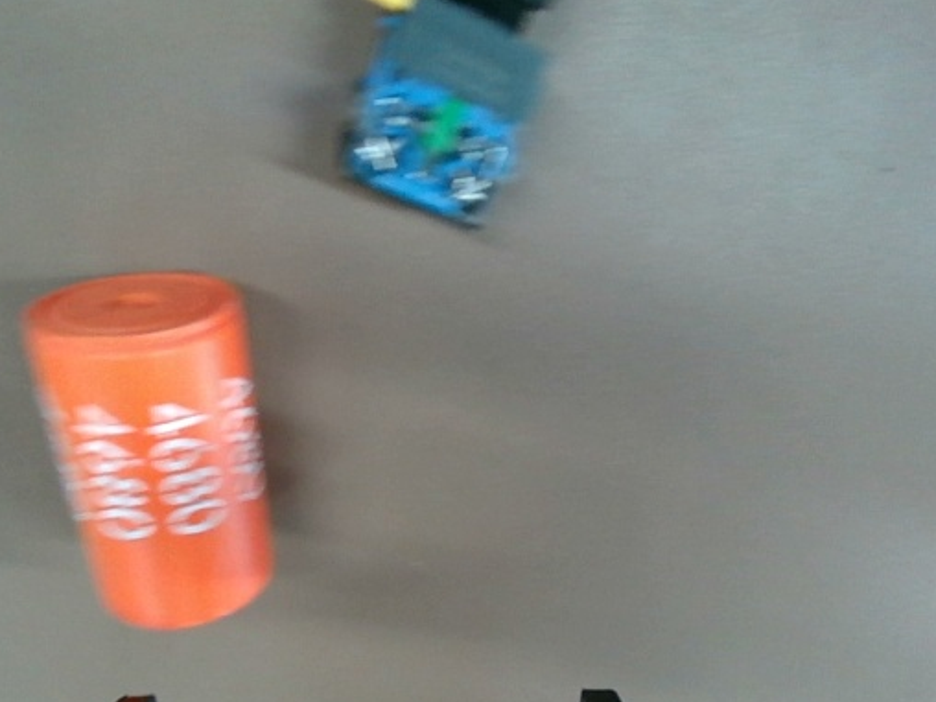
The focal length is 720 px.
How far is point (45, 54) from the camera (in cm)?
15.4
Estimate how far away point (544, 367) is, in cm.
21.5
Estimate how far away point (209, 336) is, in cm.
15.8
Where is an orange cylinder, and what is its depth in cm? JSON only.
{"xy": [140, 356], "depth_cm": 15.2}
